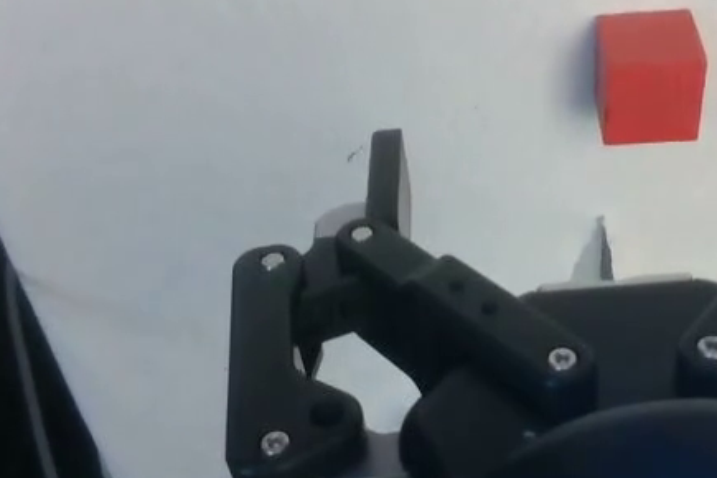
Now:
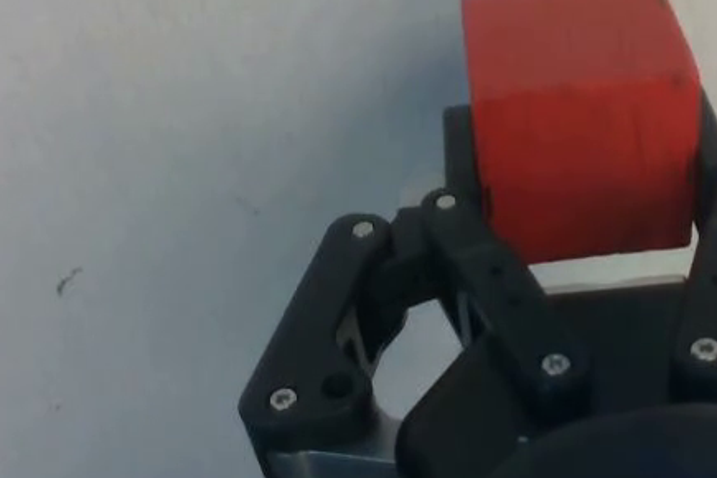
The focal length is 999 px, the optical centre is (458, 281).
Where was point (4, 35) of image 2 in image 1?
[356, 1]
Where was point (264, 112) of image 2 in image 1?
[501, 58]
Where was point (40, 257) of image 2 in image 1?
[341, 140]
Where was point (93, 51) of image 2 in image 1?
[406, 14]
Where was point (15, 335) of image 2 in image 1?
[312, 189]
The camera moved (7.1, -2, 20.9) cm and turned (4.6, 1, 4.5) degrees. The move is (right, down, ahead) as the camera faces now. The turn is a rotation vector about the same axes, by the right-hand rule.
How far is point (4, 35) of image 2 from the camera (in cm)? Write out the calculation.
In image 1: (356, 1)
Lens distortion: small
With the camera's turn undone = (356, 1) rotated by (-4.6, -1, -4.5) degrees = (322, 95)
Shift in x = 322 - 4 = 318 px
Pixels from centre = 322 - 458 = -136 px
Depth = (focal length * move right - pixels from centre * move ahead) / shift = (999 * 7.1 - (-136) * 20.9) / 318 = (7092.9 - (-2842.4)) / 318 = 9935.3 / 318 = 31.2 cm
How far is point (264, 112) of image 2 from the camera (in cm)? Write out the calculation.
In image 1: (501, 58)
Lens distortion: small
With the camera's turn undone = (501, 58) rotated by (-4.6, -1, -4.5) degrees = (469, 139)
Shift in x = 469 - 264 = 205 px
Pixels from centre = 469 - 458 = 11 px
Depth = (focal length * move right - pixels from centre * move ahead) / shift = (999 * 7.1 - 11 * 20.9) / 205 = (7092.9 - 229.9) / 205 = 6863 / 205 = 33.5 cm
